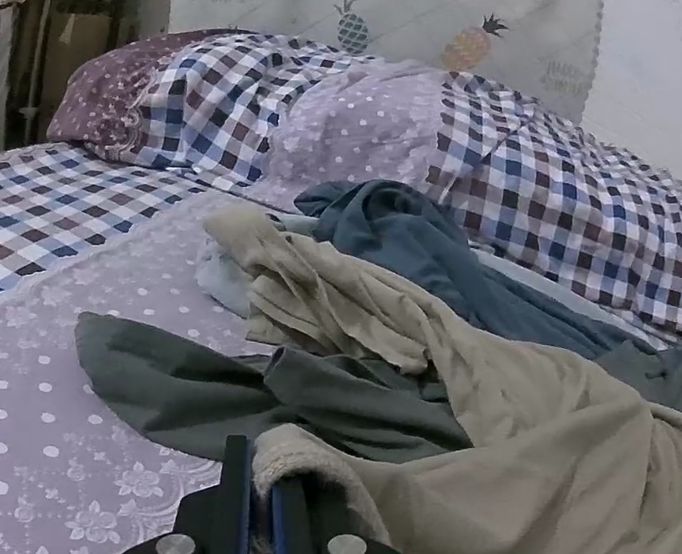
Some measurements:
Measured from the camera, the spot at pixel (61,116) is 68.2 centimeters away.
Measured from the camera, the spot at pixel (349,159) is 68.2 centimeters away.
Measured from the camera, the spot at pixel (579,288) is 70.1 centimeters away.
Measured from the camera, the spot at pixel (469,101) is 74.6 centimeters away.
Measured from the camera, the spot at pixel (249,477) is 9.4 centimeters away.
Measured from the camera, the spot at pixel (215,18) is 112.4 centimeters away.
